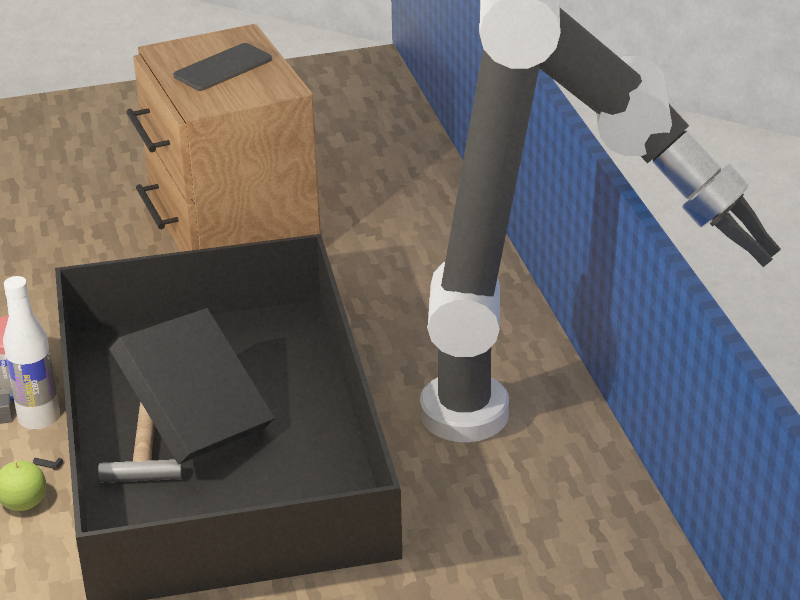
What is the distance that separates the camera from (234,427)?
2.367 metres

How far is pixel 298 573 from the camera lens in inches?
86.50

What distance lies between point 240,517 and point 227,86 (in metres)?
0.814

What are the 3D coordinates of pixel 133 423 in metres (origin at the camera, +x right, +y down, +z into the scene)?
(-0.377, 0.175, 2.454)

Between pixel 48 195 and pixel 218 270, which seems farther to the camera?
pixel 48 195

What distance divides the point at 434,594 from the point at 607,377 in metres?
0.459

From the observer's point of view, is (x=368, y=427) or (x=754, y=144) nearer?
(x=368, y=427)

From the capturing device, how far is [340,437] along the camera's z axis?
7.935 feet

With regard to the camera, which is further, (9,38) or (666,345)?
(9,38)

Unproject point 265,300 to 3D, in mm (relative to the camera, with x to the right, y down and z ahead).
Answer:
(-207, 1, 2674)

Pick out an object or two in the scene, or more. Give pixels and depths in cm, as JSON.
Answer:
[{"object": "phone", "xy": [222, 66], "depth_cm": 271.3}, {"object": "bottle", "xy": [28, 360], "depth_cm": 238.5}]

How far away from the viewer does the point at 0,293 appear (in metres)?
2.734

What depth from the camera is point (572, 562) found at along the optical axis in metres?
2.208

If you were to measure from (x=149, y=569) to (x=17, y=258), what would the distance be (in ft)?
2.765

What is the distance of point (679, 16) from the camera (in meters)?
4.600

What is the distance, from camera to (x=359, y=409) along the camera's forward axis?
7.860ft

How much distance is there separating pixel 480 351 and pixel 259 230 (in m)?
0.559

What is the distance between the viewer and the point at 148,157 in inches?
113.02
